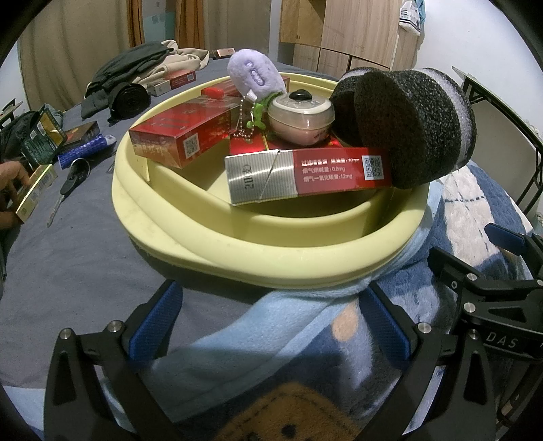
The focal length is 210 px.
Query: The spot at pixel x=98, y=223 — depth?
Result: 12.7 centimetres
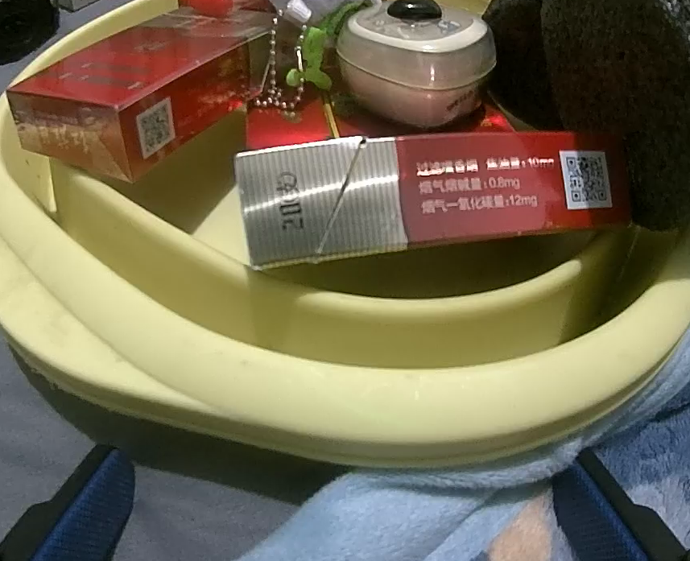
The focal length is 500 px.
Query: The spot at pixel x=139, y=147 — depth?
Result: 10.5 centimetres
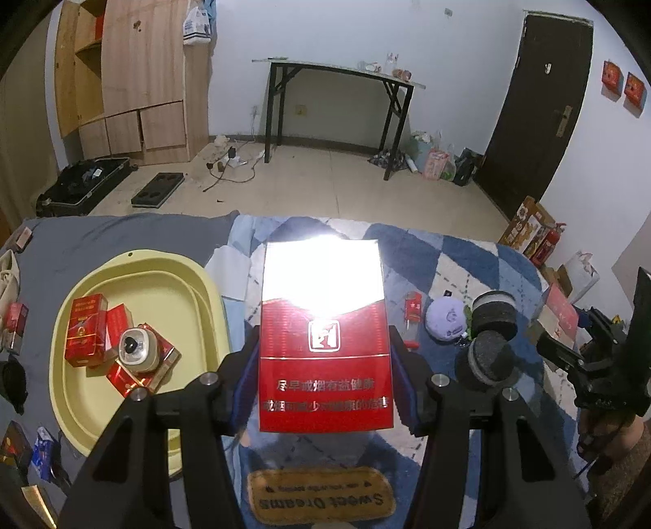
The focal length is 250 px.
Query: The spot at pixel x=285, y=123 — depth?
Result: 176.1 centimetres
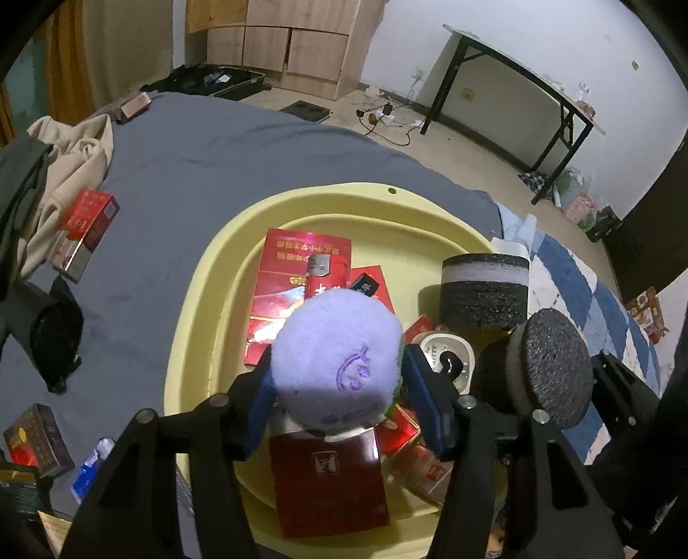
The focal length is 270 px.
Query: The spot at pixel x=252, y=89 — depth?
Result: 121.9 centimetres
